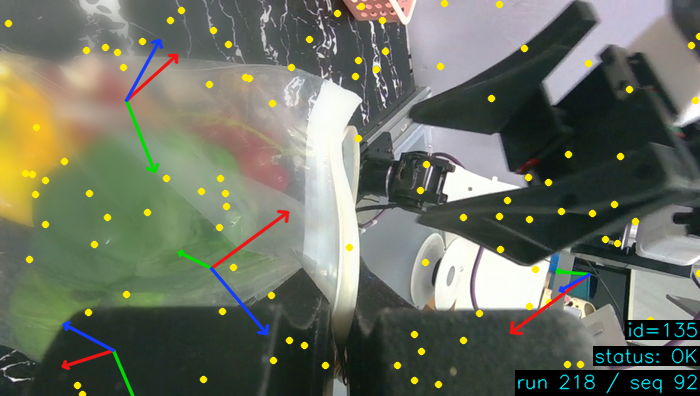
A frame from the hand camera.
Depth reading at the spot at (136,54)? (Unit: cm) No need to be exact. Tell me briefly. The depth of the spot at (136,54) is 29 cm.
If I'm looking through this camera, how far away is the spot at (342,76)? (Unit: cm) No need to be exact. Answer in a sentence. The image puts the spot at (342,76) at a depth of 52 cm.
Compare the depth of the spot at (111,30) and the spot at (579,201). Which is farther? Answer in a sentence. Comparing how far the spot at (111,30) and the spot at (579,201) are from the camera, the farther is the spot at (111,30).
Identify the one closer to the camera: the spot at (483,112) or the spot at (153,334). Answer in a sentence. Measured from the camera, the closer of the spot at (483,112) and the spot at (153,334) is the spot at (153,334).
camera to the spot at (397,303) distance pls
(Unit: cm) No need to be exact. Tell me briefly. The spot at (397,303) is at a depth of 8 cm.
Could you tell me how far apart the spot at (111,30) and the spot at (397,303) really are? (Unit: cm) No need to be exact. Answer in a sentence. The straight-line distance between the spot at (111,30) and the spot at (397,303) is 32 cm.
